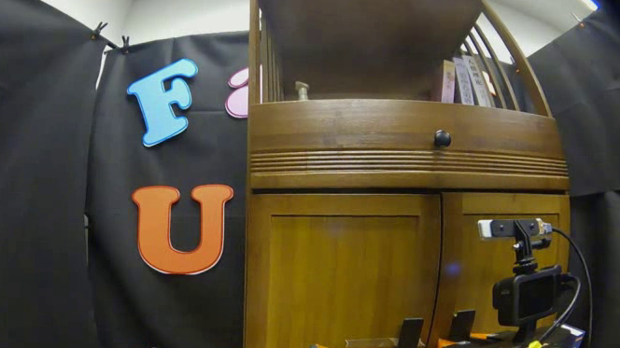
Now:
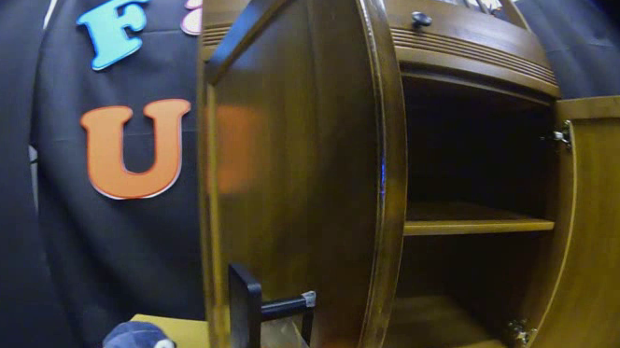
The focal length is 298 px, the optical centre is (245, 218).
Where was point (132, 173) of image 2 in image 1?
[178, 250]
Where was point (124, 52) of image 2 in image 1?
[173, 131]
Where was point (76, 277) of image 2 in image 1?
[119, 334]
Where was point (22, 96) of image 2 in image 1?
[77, 169]
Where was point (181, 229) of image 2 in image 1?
[220, 304]
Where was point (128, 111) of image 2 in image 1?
[176, 192]
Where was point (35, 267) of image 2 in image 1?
[84, 324]
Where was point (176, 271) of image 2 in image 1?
[214, 341]
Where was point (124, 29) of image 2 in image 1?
[172, 105]
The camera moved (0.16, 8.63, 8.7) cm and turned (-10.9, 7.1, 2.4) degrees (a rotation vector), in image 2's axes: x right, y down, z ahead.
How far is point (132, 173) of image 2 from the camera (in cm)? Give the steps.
Match in image 1: (178, 250)
Lens distortion: too large to triangulate
Depth ≈ 72.4 cm
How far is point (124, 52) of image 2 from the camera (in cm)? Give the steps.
Match in image 1: (173, 131)
Lens distortion: too large to triangulate
Depth ≈ 67.0 cm
